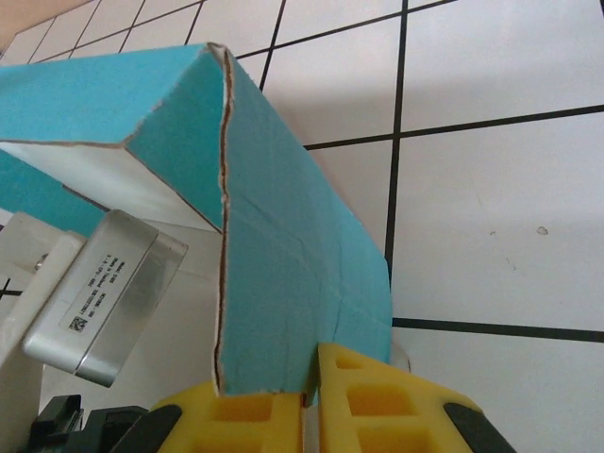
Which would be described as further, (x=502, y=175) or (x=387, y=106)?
(x=387, y=106)

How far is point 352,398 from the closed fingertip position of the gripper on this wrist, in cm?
2.7

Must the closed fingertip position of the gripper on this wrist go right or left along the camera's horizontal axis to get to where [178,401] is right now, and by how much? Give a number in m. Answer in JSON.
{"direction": "left", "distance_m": 0.024}

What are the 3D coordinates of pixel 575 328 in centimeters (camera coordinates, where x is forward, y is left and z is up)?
(13.3, -9.9, -3.6)

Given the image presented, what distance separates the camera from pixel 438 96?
201 mm

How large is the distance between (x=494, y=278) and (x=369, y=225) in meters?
0.06

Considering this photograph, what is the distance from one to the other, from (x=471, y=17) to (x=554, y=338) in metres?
0.18

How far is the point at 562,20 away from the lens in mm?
190

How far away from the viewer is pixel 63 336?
0.312ft

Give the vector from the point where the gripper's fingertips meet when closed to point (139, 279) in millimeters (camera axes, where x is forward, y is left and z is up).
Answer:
(13, 49, 20)

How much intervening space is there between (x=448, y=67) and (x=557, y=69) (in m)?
0.05

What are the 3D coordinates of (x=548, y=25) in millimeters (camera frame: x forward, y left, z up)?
(192, -129, 107)

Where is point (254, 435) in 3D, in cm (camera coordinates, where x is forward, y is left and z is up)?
(5.7, 0.7, -3.2)

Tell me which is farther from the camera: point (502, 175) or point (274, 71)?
point (274, 71)

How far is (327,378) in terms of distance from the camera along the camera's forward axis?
73 millimetres

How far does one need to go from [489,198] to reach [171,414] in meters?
0.15

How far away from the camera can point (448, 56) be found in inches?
8.28

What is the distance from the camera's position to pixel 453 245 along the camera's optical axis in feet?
0.54

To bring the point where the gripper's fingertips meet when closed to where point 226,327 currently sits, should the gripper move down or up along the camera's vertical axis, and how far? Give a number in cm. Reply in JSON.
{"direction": "up", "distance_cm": 2.0}

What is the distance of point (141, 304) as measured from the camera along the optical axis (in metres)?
0.11

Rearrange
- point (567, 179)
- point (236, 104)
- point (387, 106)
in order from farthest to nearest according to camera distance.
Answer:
point (387, 106) → point (567, 179) → point (236, 104)

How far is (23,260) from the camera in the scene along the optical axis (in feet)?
0.38

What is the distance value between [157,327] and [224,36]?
0.25 m

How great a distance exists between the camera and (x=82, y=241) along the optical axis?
0.335 ft

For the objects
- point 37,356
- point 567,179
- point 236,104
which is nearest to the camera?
point 236,104

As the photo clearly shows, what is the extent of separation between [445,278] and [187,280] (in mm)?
141

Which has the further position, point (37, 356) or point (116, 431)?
point (116, 431)
